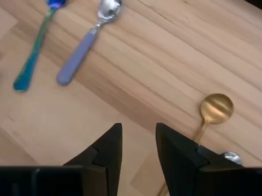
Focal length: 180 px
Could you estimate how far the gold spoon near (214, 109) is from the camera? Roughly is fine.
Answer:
23 centimeters
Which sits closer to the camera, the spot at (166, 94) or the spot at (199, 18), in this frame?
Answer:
the spot at (166, 94)
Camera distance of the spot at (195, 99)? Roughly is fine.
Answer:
24 centimeters
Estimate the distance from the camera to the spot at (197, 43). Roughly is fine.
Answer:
27 centimeters
